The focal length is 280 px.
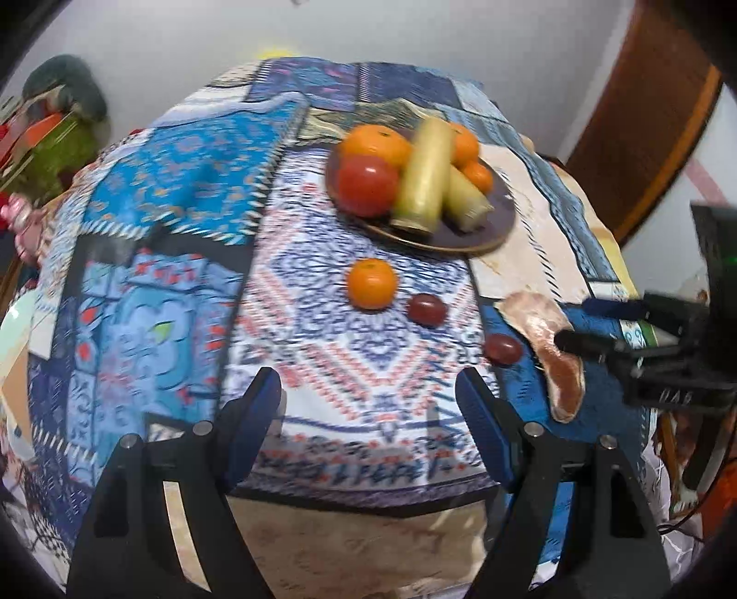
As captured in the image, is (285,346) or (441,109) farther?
(441,109)

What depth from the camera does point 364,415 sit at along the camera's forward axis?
146mm

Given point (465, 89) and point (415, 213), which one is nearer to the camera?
point (415, 213)

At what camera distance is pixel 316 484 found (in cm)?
11.3

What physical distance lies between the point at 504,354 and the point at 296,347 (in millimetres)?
132

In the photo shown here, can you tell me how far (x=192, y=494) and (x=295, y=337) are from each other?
0.412ft

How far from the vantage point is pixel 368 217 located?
0.21 metres

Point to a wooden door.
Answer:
(645, 106)

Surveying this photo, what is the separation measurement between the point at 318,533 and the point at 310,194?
24.0cm

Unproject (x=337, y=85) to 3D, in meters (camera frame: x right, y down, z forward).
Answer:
(-0.060, -0.405, 0.430)

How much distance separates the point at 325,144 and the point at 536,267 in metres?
0.26

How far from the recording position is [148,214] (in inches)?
7.42

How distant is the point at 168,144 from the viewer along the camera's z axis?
0.22 metres

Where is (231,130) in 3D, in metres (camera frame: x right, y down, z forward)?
(-0.162, -0.196, 0.264)

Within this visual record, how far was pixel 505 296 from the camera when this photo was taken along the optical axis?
0.21 meters

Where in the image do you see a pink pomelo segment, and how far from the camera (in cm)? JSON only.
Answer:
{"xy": [560, 369], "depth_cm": 16.4}

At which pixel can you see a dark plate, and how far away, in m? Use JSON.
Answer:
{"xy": [500, 221], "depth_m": 0.241}

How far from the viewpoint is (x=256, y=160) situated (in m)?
0.24

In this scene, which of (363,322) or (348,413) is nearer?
(348,413)

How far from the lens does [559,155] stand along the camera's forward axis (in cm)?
170.0
